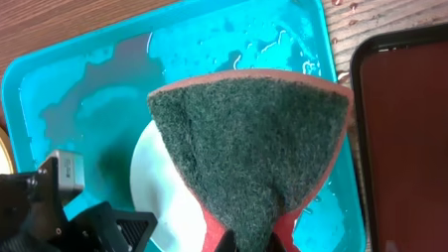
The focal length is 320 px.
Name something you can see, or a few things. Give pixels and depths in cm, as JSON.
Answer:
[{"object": "sponge", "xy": [252, 153], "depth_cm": 8.6}]

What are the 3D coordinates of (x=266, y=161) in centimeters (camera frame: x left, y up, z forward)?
(-1.2, -1.0, 8.7)

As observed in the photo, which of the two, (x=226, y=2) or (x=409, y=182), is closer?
(x=409, y=182)

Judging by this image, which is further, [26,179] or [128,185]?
[128,185]

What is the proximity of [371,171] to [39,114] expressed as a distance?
15.98 inches

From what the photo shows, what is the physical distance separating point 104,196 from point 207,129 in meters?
0.361

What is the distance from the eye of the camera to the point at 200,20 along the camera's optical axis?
34.4 cm

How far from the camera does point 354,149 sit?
0.294m

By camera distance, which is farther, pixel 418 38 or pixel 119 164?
pixel 119 164

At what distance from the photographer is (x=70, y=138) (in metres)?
0.420

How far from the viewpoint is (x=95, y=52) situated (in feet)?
1.300

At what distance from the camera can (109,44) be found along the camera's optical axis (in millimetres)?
387

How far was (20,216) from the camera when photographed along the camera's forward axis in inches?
7.76

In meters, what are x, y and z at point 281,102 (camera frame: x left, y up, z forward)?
(-0.016, 0.006, 0.086)

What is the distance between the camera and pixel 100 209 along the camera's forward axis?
279 millimetres

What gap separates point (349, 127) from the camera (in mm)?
296

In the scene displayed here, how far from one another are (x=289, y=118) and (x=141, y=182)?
12.78 inches

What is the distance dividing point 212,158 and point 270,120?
0.063 ft
